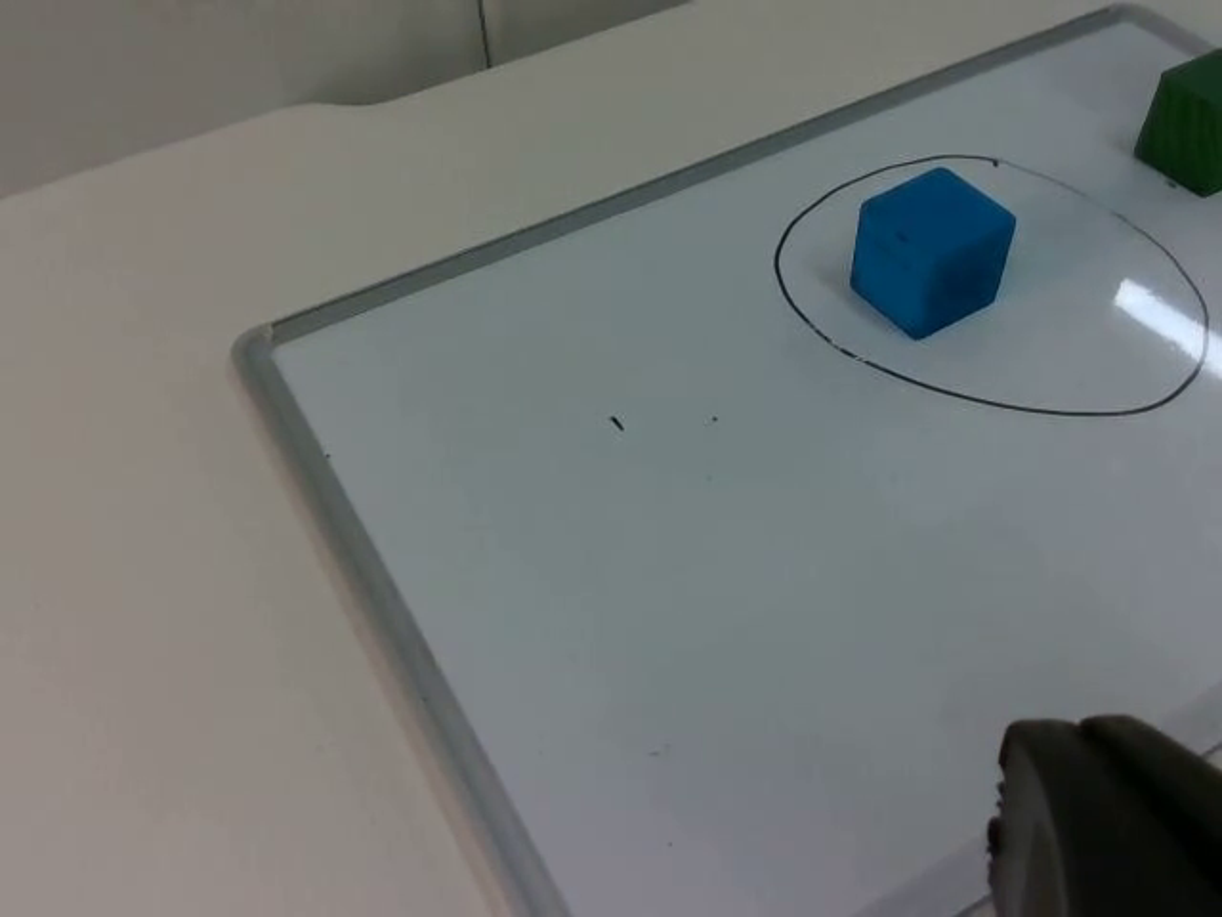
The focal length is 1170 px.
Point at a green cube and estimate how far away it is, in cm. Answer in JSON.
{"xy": [1180, 134], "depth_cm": 60.6}
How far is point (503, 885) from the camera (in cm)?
39.1
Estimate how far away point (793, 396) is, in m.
0.532
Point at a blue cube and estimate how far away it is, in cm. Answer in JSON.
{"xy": [936, 237], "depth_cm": 51.8}
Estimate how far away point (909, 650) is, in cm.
44.3
